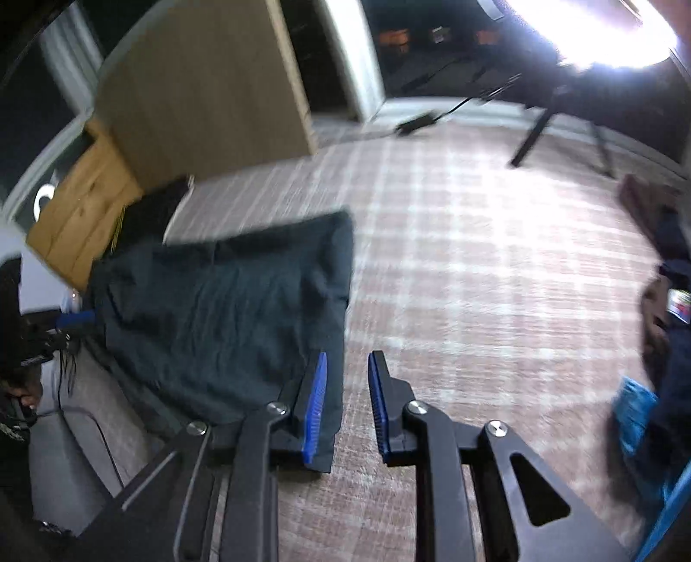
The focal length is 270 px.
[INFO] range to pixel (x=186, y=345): 25.9 centimeters.
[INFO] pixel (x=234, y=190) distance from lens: 40.8 centimeters.
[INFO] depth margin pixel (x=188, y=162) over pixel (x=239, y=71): 16.8 centimeters.
